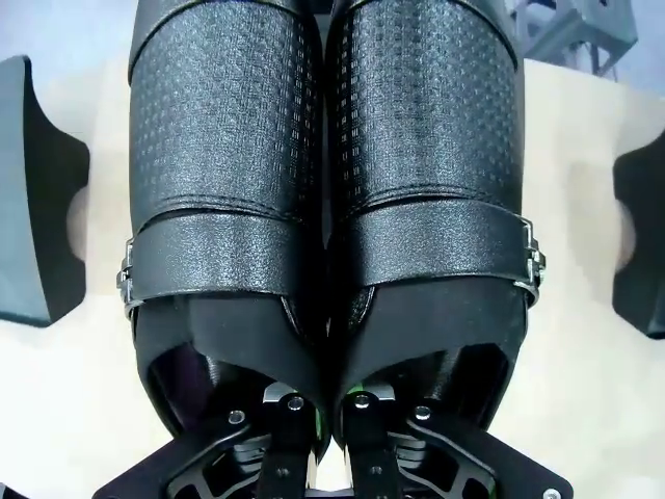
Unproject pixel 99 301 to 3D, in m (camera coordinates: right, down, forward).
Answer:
(-0.241, 0.048, 0.337)

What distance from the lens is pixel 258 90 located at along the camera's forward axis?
0.099 meters

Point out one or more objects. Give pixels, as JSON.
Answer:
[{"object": "shoes", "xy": [321, 176]}]

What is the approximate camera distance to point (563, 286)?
326 millimetres

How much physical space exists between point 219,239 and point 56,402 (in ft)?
1.425

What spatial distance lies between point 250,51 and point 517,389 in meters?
0.368

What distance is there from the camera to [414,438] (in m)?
0.096

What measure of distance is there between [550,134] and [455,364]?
12.34 inches

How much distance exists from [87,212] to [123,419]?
225 millimetres

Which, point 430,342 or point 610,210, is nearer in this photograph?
point 430,342

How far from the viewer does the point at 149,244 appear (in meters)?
0.099

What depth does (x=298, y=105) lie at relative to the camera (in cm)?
10.6

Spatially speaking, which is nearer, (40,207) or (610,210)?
(40,207)

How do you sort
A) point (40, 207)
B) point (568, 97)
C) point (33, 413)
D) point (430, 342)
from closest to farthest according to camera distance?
point (430, 342) < point (40, 207) < point (568, 97) < point (33, 413)

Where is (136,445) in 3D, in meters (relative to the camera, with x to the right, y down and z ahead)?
(-0.217, 0.211, 0.342)

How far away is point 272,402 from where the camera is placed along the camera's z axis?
0.350 ft

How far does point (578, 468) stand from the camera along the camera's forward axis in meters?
0.332

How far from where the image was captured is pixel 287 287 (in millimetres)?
98
